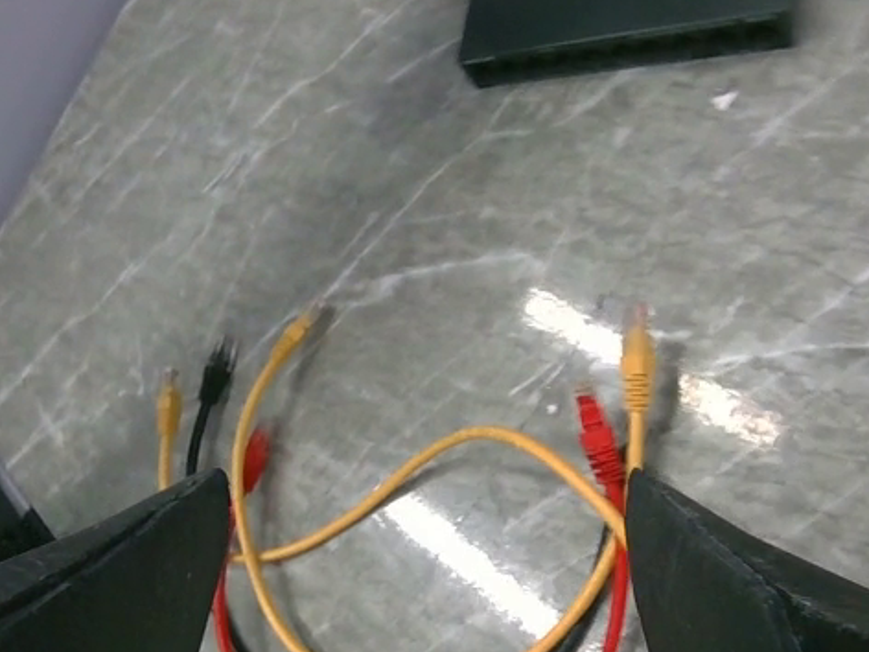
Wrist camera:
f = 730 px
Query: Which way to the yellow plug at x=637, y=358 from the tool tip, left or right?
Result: Right
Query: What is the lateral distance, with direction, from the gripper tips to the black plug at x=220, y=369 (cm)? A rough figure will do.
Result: 13cm left
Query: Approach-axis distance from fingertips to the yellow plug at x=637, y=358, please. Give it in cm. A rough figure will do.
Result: 12cm
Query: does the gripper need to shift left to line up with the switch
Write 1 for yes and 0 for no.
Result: 0
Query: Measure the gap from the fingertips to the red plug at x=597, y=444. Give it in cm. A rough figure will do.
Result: 15cm
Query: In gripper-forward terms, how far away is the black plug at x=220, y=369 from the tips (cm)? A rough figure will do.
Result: 21cm
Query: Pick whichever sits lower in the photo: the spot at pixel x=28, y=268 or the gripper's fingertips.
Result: The gripper's fingertips
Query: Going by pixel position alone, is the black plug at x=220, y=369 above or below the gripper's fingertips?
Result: Above
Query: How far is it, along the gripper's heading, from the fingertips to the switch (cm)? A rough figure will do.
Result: 27cm
